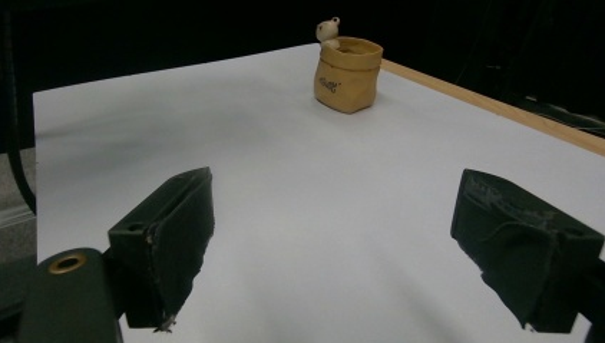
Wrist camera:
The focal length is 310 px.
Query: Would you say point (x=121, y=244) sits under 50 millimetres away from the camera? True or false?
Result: False
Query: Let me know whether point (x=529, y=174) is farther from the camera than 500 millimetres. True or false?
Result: False
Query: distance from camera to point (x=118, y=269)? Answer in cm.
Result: About 6.6 centimetres
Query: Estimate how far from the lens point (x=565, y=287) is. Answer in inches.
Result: About 2.5 inches
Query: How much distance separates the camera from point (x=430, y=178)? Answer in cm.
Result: About 29.9 centimetres
